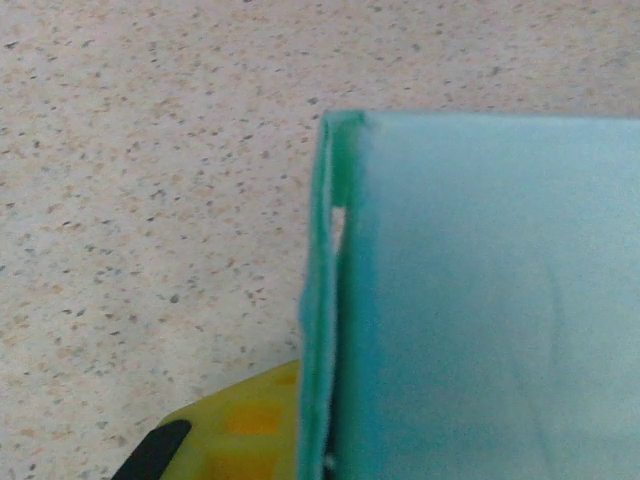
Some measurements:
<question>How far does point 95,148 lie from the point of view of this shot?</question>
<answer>0.159 m</answer>
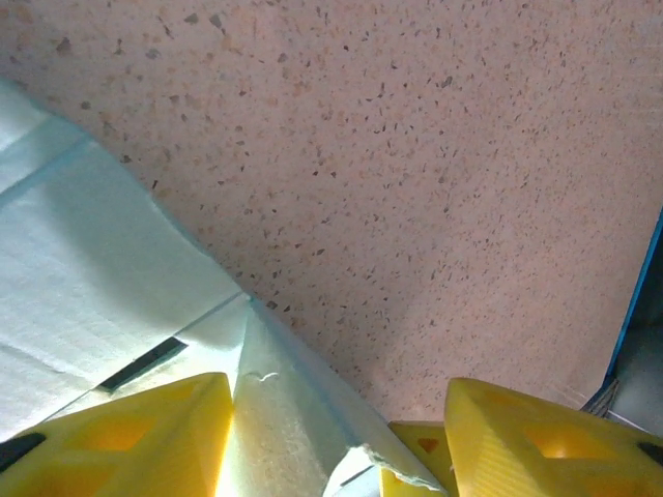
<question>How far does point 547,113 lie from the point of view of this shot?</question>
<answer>0.234 m</answer>
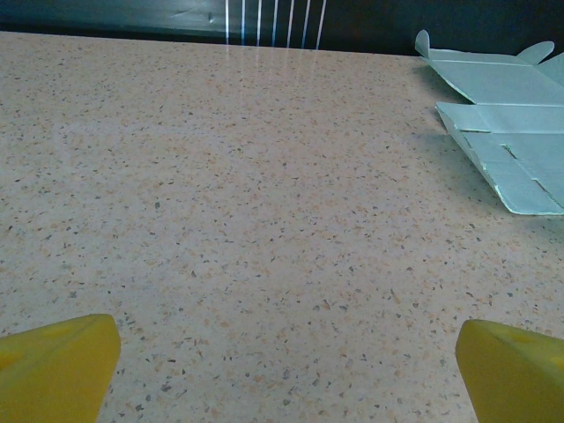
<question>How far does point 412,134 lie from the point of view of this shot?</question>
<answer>0.303 m</answer>
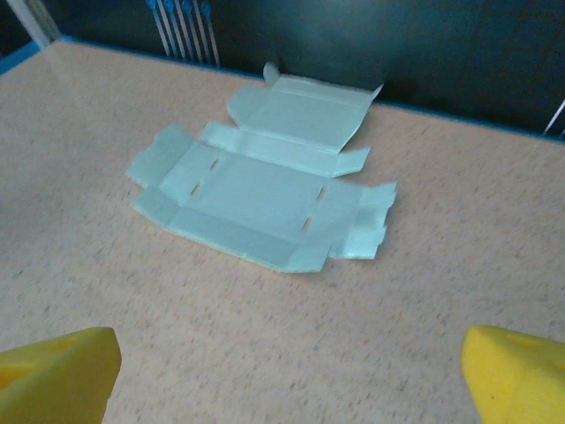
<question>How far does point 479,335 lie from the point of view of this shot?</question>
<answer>0.086 m</answer>
